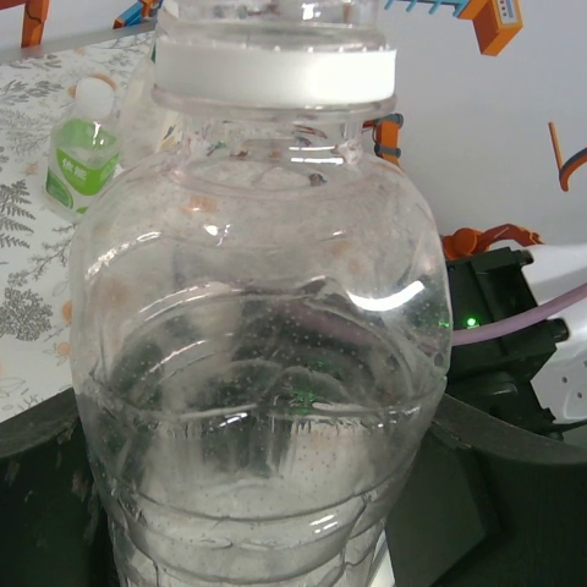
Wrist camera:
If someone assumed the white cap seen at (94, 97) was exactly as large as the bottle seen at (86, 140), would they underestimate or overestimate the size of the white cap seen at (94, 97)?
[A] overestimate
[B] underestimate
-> [A]
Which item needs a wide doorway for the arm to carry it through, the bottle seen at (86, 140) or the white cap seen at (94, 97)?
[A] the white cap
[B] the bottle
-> [B]
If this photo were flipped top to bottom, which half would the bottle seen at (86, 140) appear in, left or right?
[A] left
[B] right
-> [A]
